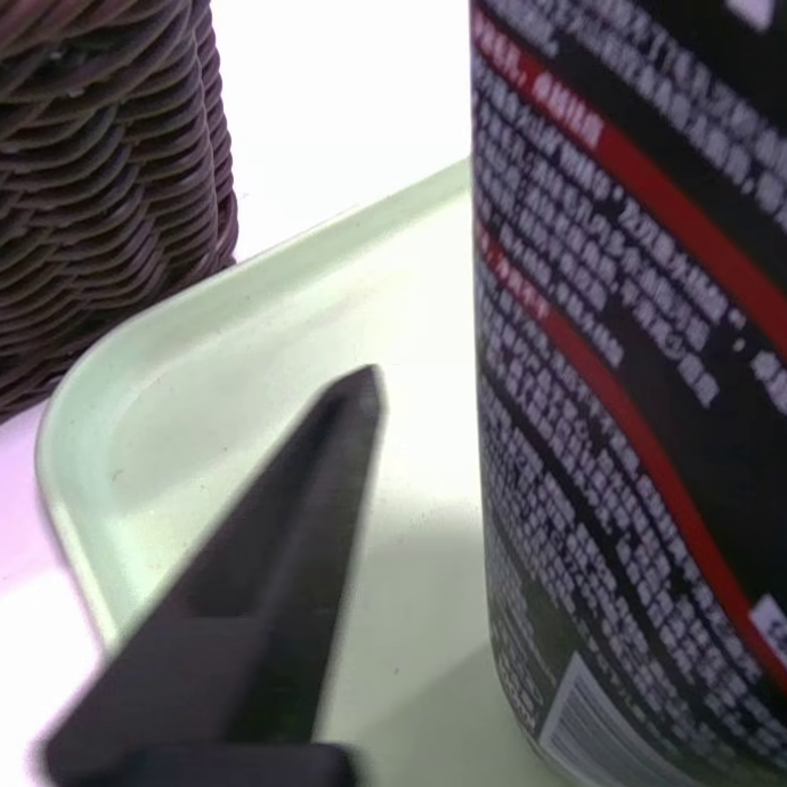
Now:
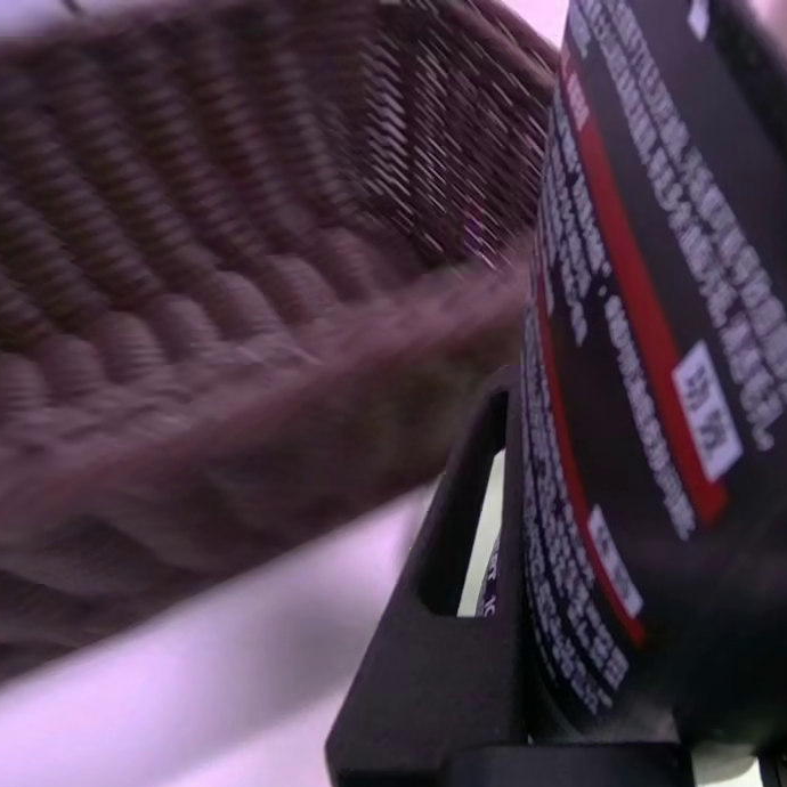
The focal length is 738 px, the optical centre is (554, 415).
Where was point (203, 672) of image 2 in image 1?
out of view
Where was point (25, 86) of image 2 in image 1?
out of view
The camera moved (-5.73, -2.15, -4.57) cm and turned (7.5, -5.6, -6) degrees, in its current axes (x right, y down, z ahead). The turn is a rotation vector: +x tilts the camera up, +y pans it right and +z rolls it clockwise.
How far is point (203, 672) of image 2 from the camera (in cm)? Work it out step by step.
Match in image 1: out of view, so can't triangulate
Depth ≈ 20.9 cm
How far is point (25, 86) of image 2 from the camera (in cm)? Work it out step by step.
Match in image 1: out of view, so can't triangulate
Depth ≈ 23.3 cm
